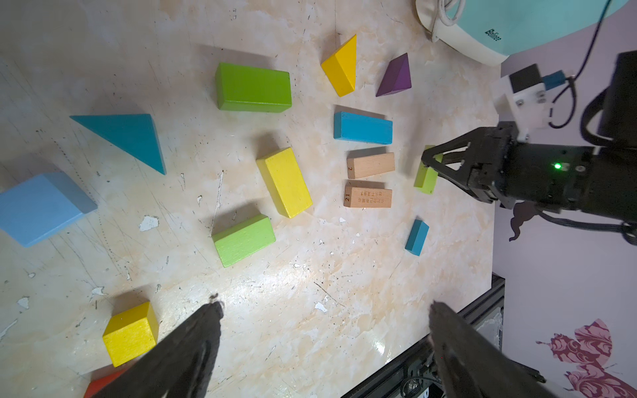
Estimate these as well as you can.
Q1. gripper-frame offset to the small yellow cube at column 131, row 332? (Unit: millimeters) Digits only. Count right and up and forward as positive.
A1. (-136, -69, 37)

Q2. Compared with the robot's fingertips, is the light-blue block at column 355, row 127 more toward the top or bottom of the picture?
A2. top

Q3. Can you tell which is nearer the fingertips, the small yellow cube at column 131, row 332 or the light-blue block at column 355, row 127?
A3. small yellow cube

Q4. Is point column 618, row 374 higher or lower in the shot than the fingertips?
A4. lower

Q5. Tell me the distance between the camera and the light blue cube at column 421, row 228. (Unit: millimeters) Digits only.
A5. 363

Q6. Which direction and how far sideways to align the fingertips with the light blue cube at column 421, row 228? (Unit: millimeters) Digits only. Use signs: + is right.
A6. 166

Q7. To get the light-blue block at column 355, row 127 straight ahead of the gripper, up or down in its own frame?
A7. up

